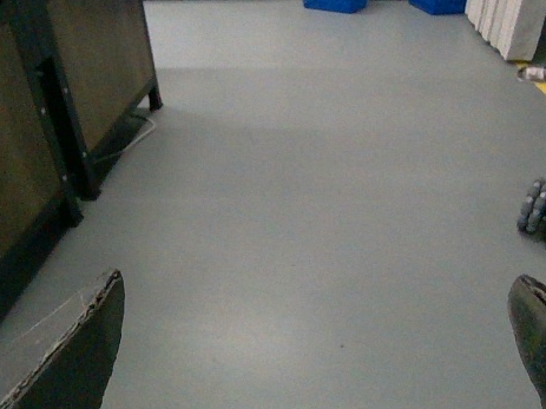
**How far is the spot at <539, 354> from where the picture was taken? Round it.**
4 inches

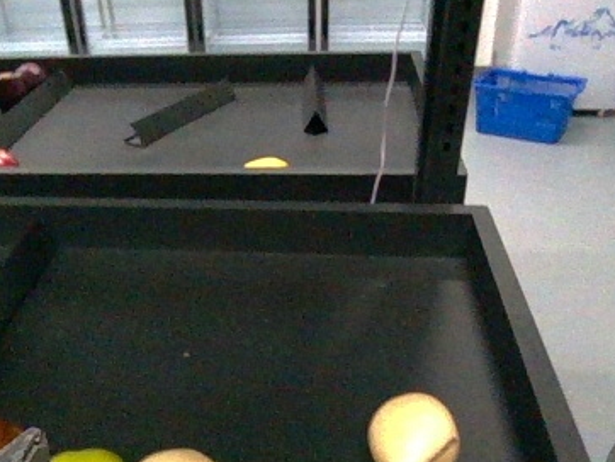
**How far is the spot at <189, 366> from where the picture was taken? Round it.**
29 inches

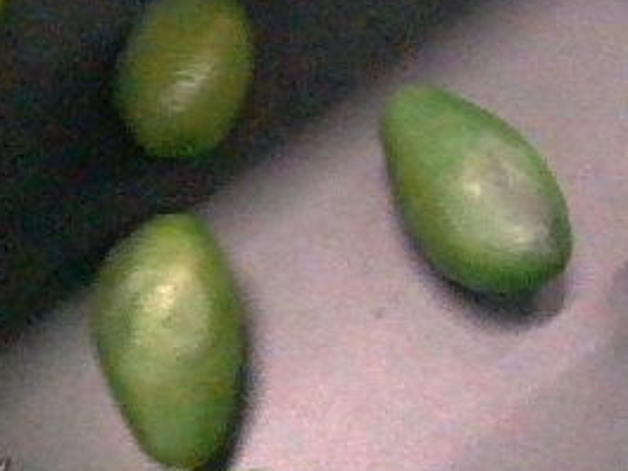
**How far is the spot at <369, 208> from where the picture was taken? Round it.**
16 inches

